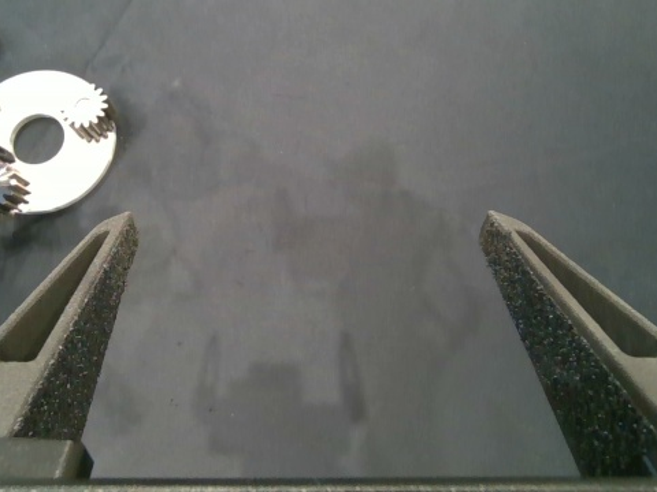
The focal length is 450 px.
To grasp the gear at (89, 116), the gripper must open about 3.9 centimetres.
In camera coordinates, the gear at (89, 116) has a depth of 39.0 centimetres.
